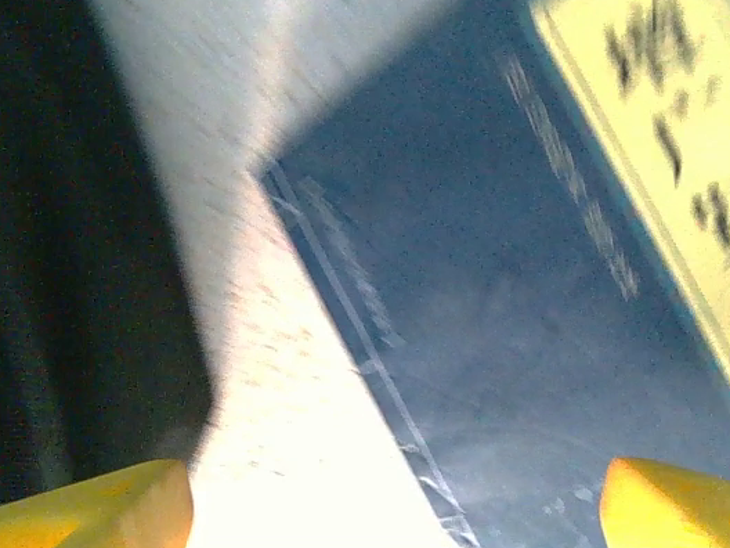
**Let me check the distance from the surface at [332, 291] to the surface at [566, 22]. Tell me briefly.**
About 88mm, straight-line.

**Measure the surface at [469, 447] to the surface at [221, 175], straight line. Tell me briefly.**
Somewhere around 114mm.

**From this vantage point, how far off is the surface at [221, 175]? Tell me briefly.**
Depth: 178mm.

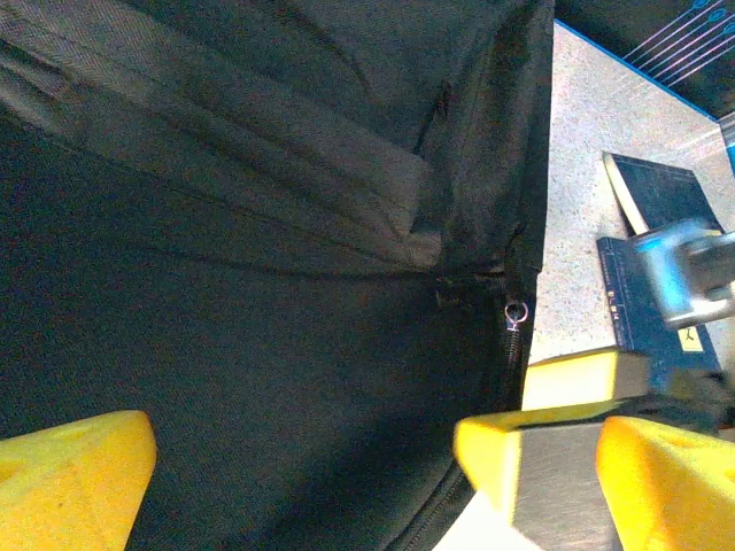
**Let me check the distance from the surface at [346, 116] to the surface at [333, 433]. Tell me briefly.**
About 153mm, straight-line.

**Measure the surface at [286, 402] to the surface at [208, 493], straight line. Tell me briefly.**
Somewhere around 50mm.

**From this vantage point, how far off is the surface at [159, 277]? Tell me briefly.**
Depth: 201mm.

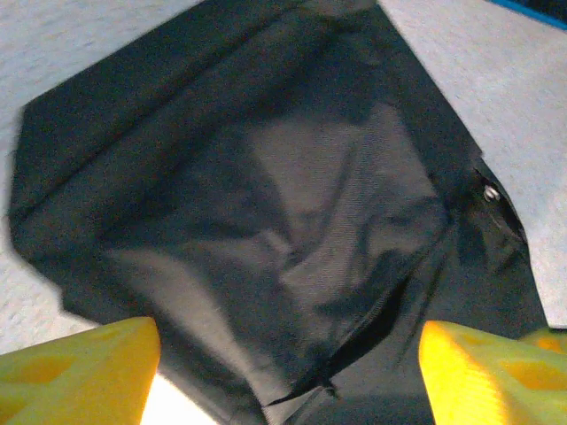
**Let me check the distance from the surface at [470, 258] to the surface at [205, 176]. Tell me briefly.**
About 248mm, straight-line.

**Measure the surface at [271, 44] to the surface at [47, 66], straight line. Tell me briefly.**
Somewhere around 163mm.

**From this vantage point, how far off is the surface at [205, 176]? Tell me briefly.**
Depth: 207mm.

